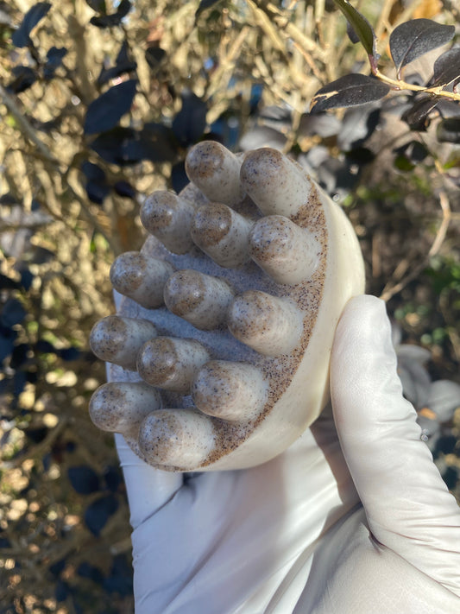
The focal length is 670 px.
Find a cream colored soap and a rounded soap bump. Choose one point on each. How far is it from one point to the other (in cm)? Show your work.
Cream colored soap: pixel (227, 315), depth ≈ 17.6 cm
Rounded soap bump: pixel (266, 322), depth ≈ 16.1 cm
Gap in the image plane ≈ 1.0 cm
Depth gap = 17.6 - 16.1 = 1.5 cm
Total distance = sqrt(gap in the image plane^2 + depth gap^2) = sqrt(1.0^2 + 1.5^2) = 1.8 cm
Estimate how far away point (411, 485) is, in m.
0.18
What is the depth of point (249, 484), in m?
0.22
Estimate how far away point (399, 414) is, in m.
0.19
